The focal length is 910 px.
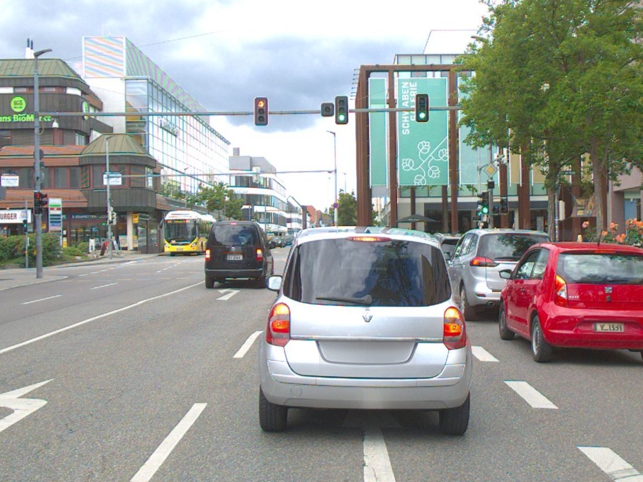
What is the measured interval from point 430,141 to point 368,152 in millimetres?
4812

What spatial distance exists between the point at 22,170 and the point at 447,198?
111ft

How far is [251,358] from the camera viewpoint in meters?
11.1

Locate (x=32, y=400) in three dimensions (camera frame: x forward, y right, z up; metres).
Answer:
(8.43, -2.63, -1.38)

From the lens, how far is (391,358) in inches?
262

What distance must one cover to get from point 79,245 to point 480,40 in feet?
145

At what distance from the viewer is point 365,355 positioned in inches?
260

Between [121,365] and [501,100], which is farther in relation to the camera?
[501,100]

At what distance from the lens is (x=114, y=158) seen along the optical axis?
238ft

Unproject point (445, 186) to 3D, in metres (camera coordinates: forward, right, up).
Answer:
(70.71, 9.74, 4.06)

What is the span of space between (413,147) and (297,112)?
30874 millimetres

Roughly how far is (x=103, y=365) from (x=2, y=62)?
75.9 metres

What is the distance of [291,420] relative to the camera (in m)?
7.00

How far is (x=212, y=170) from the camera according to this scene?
65611mm

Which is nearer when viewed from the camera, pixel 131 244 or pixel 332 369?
pixel 332 369

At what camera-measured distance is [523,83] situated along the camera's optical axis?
75.8 ft

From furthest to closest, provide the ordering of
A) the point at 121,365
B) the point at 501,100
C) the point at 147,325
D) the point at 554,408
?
the point at 501,100 > the point at 147,325 > the point at 121,365 > the point at 554,408

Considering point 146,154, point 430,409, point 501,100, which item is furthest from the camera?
point 146,154

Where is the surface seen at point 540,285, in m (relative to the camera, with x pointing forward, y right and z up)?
(11.44, 2.79, -0.54)

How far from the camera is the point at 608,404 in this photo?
844 centimetres

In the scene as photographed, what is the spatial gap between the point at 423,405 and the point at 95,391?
3696 millimetres

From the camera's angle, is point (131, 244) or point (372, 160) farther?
point (131, 244)

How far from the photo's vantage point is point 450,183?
73.9 m
